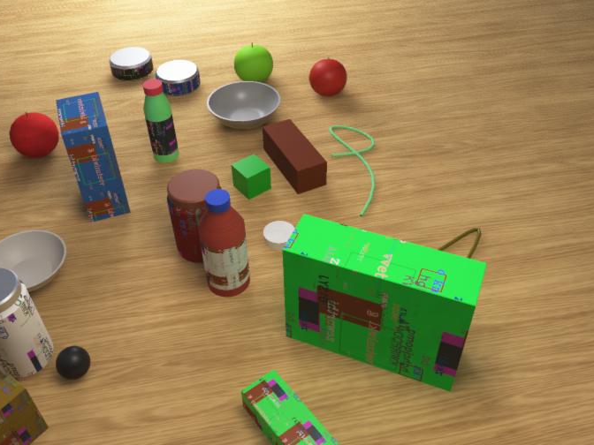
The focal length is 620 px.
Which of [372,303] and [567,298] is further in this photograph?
[567,298]

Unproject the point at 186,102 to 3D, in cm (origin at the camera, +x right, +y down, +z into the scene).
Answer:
(-21.1, -23.0, 117.9)

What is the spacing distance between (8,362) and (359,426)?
41.2cm

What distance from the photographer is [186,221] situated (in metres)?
0.814

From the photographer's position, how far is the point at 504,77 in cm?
122.8

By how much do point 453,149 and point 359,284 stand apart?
0.487 metres

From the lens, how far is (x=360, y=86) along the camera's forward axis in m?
1.211

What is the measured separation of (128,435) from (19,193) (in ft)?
1.613

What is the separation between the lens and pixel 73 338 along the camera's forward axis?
78.4 cm

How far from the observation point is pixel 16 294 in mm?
672

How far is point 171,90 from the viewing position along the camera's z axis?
118.5cm

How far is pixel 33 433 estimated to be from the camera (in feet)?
2.220

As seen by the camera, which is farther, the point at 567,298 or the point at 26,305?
the point at 567,298

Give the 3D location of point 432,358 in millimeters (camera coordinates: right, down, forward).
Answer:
(152, 152, 694)

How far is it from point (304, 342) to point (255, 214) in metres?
0.250

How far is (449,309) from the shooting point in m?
0.631

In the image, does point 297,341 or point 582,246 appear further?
point 582,246
